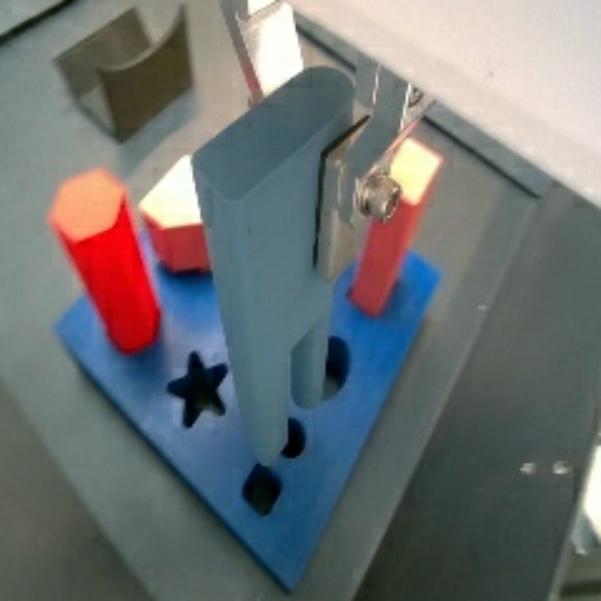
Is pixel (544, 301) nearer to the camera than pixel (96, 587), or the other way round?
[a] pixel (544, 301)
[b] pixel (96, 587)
b
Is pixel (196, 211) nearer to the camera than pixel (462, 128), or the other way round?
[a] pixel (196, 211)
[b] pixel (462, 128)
a
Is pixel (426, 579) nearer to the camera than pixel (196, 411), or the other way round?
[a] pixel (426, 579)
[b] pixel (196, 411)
a
